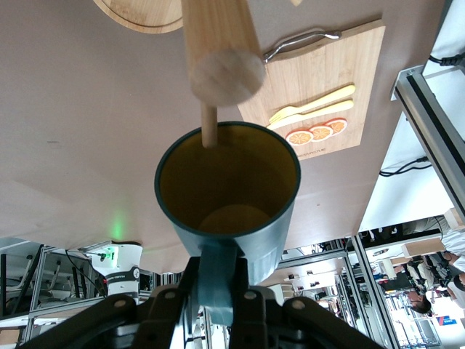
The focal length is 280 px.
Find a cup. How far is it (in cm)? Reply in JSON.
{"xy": [227, 195], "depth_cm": 23.3}
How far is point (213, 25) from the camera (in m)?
0.082
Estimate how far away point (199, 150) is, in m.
0.191
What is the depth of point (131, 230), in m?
1.015
